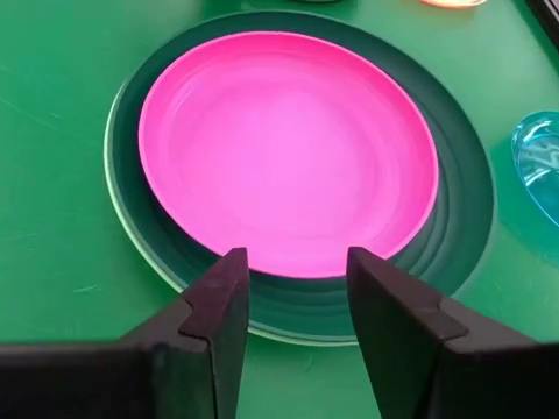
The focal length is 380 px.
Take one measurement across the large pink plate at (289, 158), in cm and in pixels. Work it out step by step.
Actual span ≈ 18.2 cm
Opposite edges: (150, 93), (428, 215)
Span in the image = √((428 - 150)² + (215 - 93)²) = 304 px
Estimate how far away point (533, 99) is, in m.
0.400
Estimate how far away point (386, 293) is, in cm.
7.8
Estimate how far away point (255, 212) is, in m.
0.233
